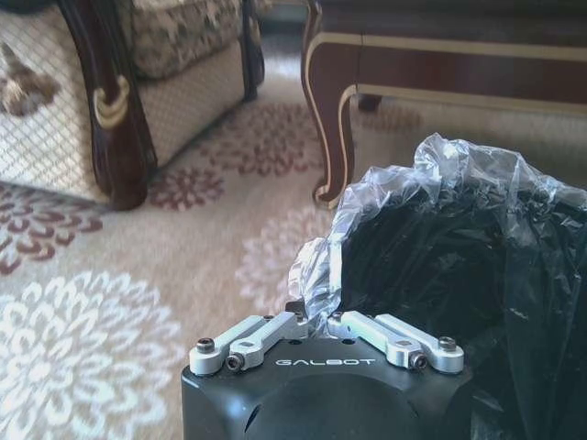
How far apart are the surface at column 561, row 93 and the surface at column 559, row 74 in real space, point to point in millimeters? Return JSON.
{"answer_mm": 34}
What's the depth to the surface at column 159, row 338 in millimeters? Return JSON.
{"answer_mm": 636}
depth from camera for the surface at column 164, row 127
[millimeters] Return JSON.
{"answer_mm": 1001}
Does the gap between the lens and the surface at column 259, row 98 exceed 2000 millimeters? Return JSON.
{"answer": false}
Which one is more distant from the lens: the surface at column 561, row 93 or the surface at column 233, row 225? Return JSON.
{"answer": "surface at column 233, row 225"}
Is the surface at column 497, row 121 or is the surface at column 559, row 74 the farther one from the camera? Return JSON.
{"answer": "surface at column 497, row 121"}
